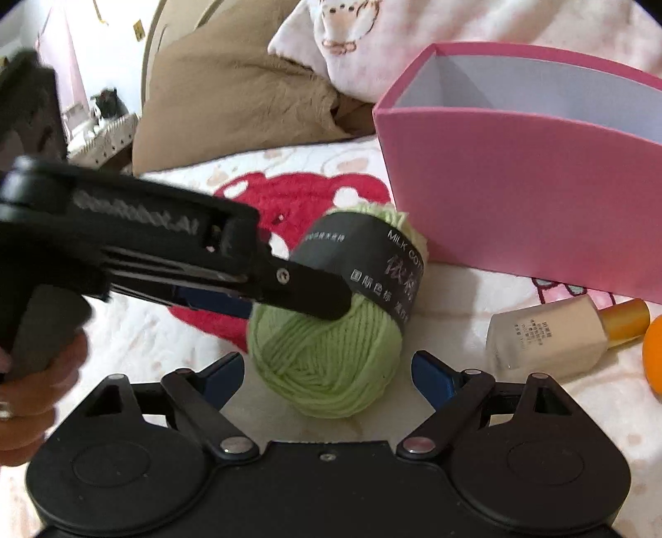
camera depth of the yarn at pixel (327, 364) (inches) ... 5.4
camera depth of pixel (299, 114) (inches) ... 14.2
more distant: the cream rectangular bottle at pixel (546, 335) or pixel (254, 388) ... pixel (254, 388)
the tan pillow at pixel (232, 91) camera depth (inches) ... 16.1
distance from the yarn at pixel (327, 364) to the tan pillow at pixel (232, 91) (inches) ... 18.8
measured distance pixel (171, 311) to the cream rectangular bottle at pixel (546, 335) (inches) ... 11.4
